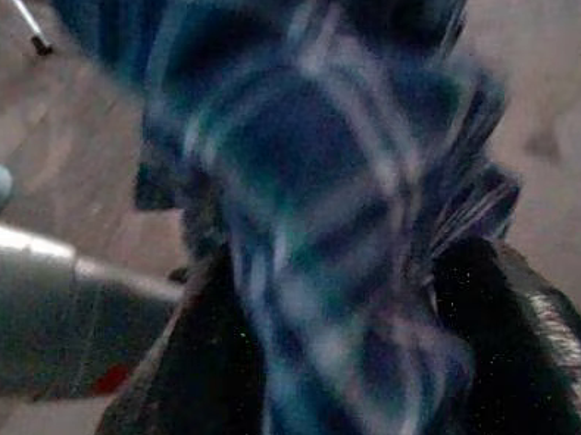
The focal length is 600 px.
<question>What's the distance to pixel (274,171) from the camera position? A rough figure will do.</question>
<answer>6cm</answer>
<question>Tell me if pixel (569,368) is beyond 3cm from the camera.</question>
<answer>yep</answer>
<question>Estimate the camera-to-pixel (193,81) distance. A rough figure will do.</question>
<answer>6cm</answer>
